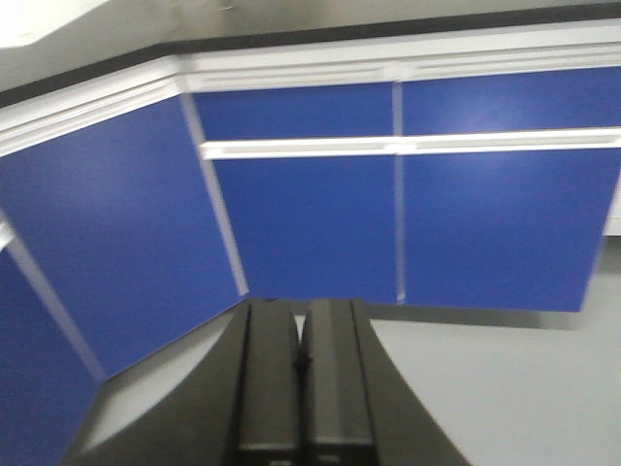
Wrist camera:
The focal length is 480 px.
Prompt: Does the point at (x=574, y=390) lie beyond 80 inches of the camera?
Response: no

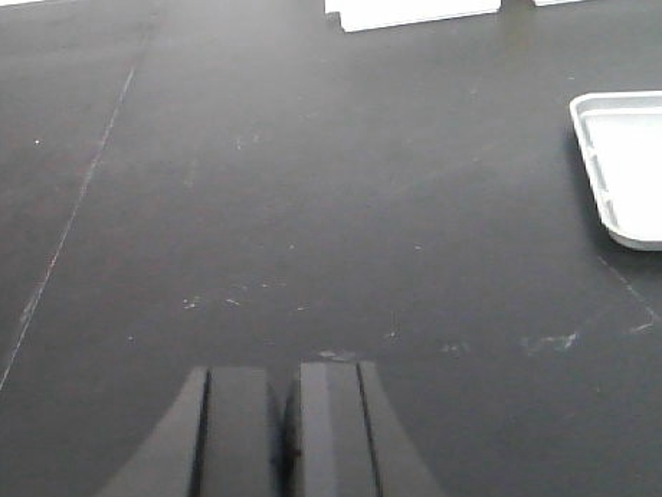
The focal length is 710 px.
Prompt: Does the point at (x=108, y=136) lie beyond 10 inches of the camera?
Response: yes

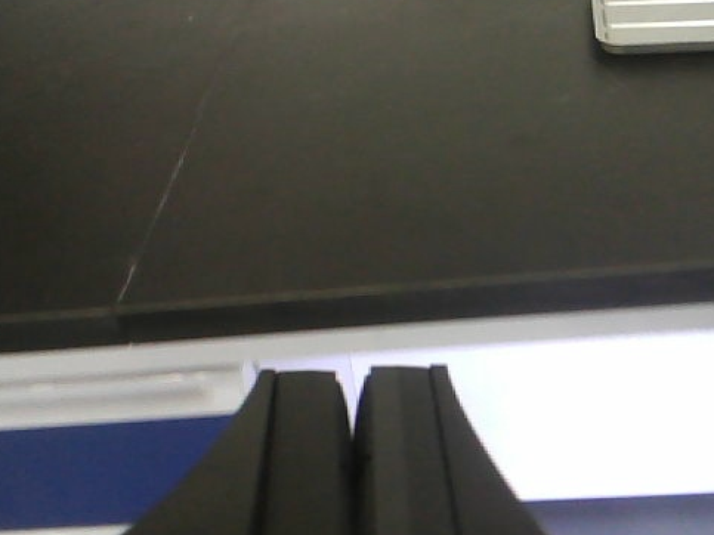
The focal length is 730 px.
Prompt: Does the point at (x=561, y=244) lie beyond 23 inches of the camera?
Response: no

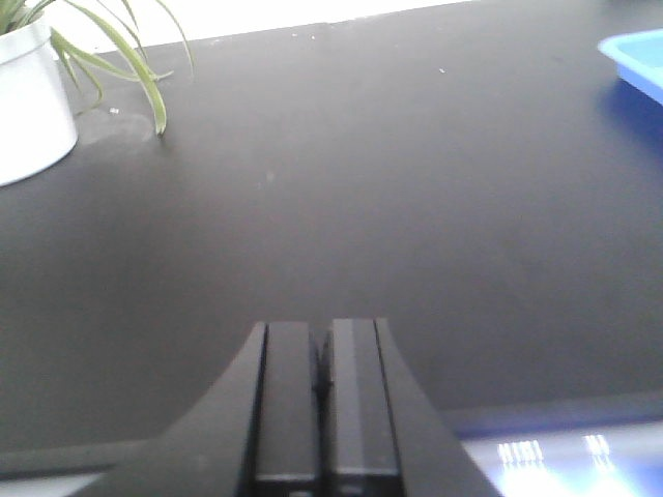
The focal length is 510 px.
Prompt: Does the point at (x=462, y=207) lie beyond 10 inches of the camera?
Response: yes

